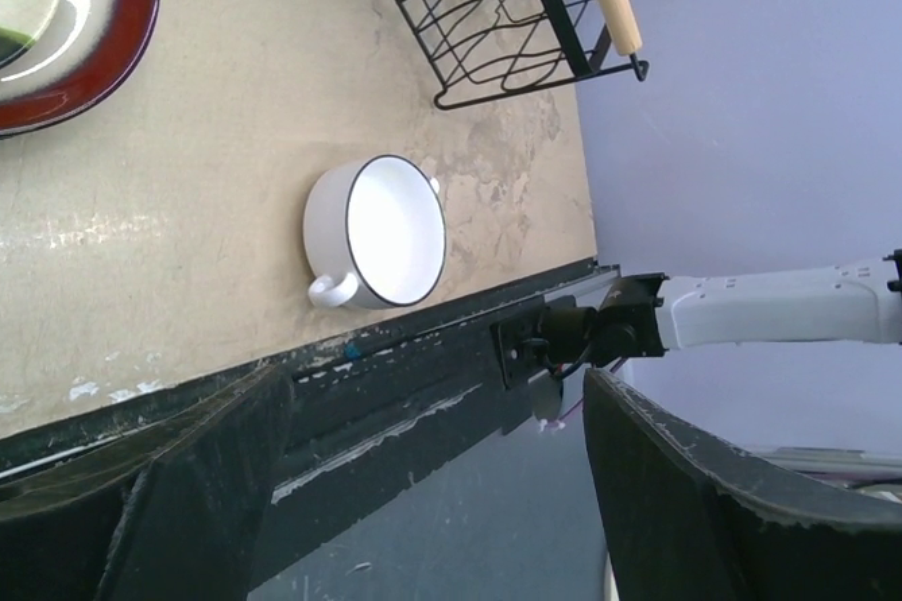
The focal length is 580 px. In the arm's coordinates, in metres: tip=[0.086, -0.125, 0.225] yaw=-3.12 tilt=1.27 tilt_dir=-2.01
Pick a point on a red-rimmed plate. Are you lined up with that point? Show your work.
Red-rimmed plate: at (69, 72)
Where the gripper would land if lowered vertically: (61, 379)
Error right in the picture ≈ -0.026 m
Error up in the picture ≈ 0.137 m
Picture right, in the arm's axes = (cos(yaw), sin(yaw)) = (cos(-3.12), sin(-3.12)) = (-1.000, -0.022)
Picture up, in the arm's axes = (-sin(yaw), cos(yaw)) = (0.022, -1.000)
Move = error right × picture right + error up × picture up = -0.026 × (-1.000, -0.022) + 0.137 × (0.022, -1.000) = (0.029, -0.136) m
Goal = tip + move = (0.086, -0.125) + (0.029, -0.136) = (0.115, -0.261) m
Length of the move = √(0.029² + (-0.136)²) = 0.139 m
Lined up (within 0.02 m)? 0.139 ≥ 0.02, so no
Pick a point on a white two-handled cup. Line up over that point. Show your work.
White two-handled cup: at (375, 220)
Where the gripper would land if lowered vertically: (61, 379)
Error right in the picture ≈ 0.196 m
Error up in the picture ≈ 0.126 m
Picture right, in the arm's axes = (cos(yaw), sin(yaw)) = (cos(-3.12), sin(-3.12)) = (-1.000, -0.022)
Picture up, in the arm's axes = (-sin(yaw), cos(yaw)) = (0.022, -1.000)
Move = error right × picture right + error up × picture up = 0.196 × (-1.000, -0.022) + 0.126 × (0.022, -1.000) = (-0.193, -0.130) m
Goal = tip + move = (0.086, -0.125) + (-0.193, -0.130) = (-0.107, -0.255) m
Length of the move = √((-0.193)² + (-0.130)²) = 0.233 m
Lined up before the move (within 0.02 m)? 0.233 ≥ 0.02, so no
